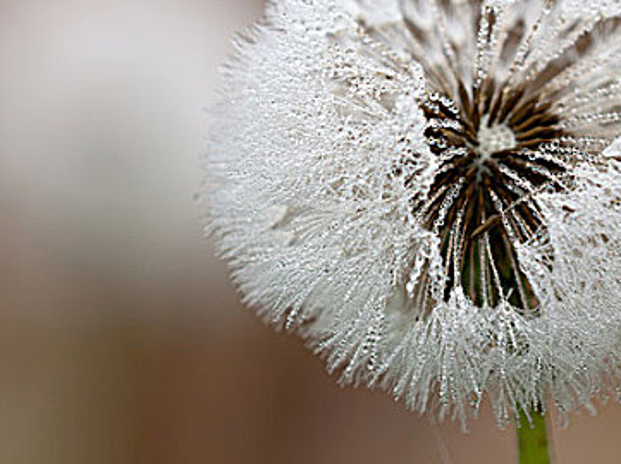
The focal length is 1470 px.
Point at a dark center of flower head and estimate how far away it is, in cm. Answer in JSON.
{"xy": [489, 184], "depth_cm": 11.0}
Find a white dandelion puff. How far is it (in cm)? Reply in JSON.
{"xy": [484, 167], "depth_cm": 11.1}
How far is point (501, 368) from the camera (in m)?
0.104
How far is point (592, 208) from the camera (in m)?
0.101
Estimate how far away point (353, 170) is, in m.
0.104
